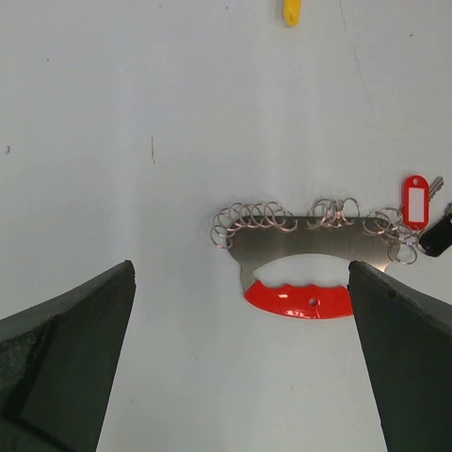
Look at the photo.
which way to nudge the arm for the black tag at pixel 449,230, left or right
Right
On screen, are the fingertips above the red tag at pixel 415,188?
No
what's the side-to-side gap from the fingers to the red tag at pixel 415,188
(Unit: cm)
Right 15.4 centimeters
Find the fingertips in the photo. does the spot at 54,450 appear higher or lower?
Lower
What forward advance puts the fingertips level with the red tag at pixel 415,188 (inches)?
5.9 inches
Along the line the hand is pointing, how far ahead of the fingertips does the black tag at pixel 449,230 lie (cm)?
11.9 centimeters
